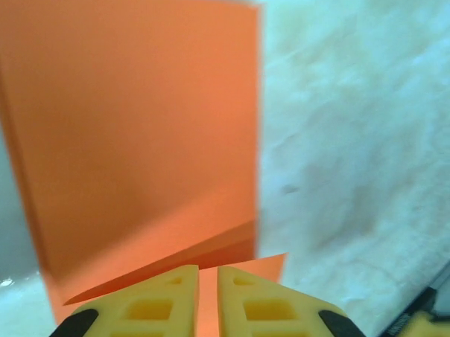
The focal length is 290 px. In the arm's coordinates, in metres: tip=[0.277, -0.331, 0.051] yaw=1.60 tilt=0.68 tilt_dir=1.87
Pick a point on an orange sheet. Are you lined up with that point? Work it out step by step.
Orange sheet: at (126, 90)
Spot straight below the gripper: (157, 237)
Error right in the picture ≈ -0.009 m
Error up in the picture ≈ 0.057 m
Picture right, in the arm's axes = (cos(yaw), sin(yaw)) = (cos(1.60), sin(1.60)) = (-0.029, 1.000)
Picture up, in the arm's axes = (-sin(yaw), cos(yaw)) = (-1.000, -0.029)
Move = error right * picture right + error up * picture up = -0.009 * (-0.029, 1.000) + 0.057 * (-1.000, -0.029) = (-0.057, -0.011) m
Target = tip + move = (0.277, -0.331) + (-0.057, -0.011) = (0.220, -0.342) m
Distance to move = sqrt((-0.057)^2 + (-0.011)^2) = 0.058 m
Lined up (within 0.02 m)? 0.058 >= 0.02, so no
